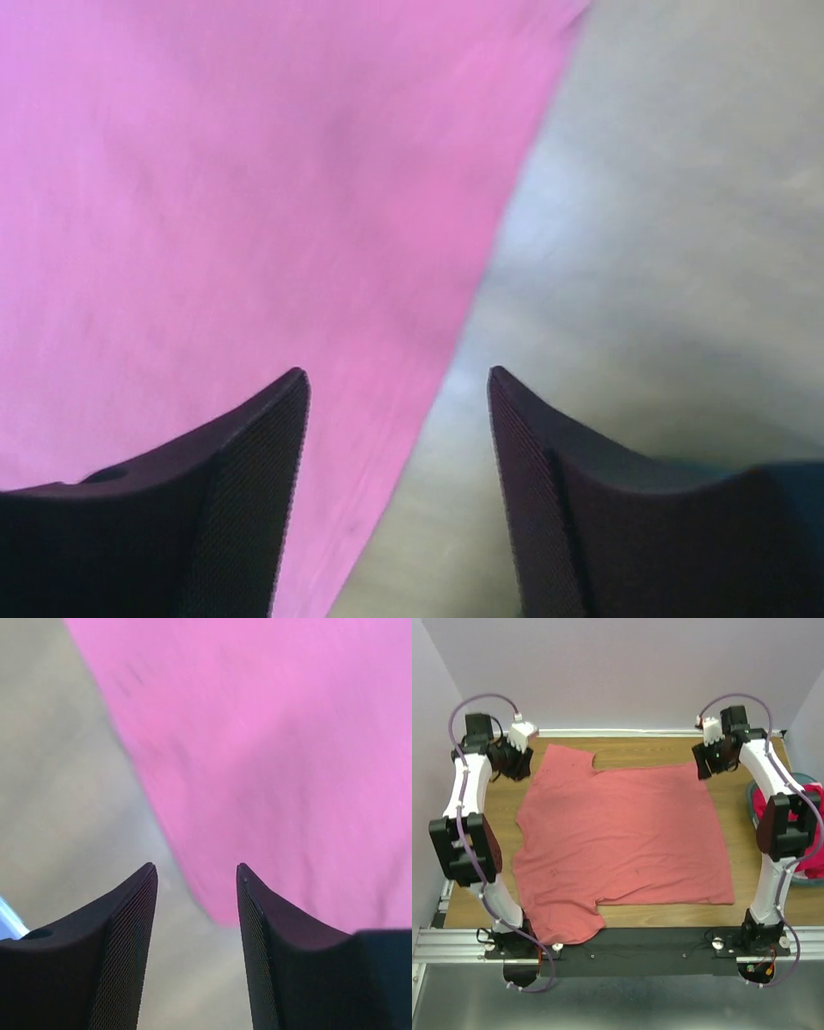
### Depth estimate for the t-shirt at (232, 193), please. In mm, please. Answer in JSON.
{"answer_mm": 240}

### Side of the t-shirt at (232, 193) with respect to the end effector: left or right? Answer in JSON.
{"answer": "left"}

